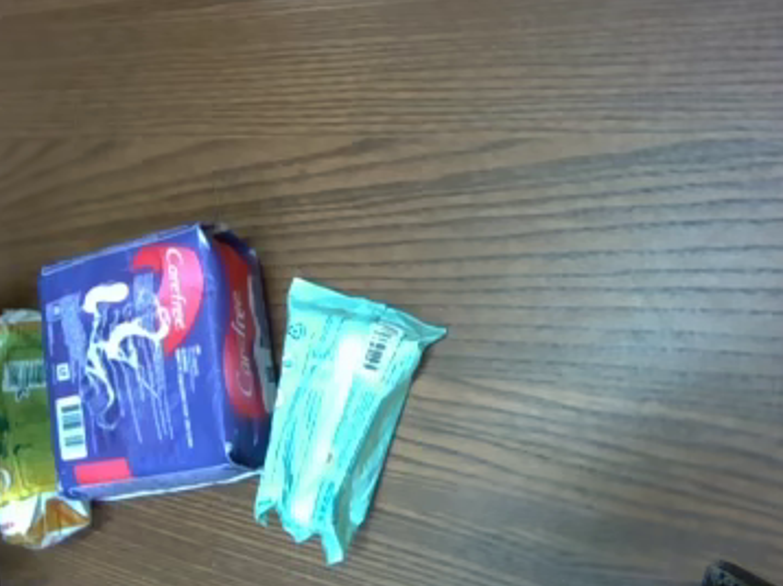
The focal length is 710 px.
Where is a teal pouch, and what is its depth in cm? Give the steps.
Pixel: (355, 342)
Opposite edges: (280, 513), (371, 302)
Apparent span = √((371 − 280)² + (513 − 302)²) = 230 px
Actual span ≈ 11.5 cm
Distance from the camera = focal length × actual span / apparent span = 710 × 11.5 / 230 = 35.5 cm
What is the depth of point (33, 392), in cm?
42.0
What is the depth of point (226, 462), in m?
0.344
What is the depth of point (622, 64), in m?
0.330
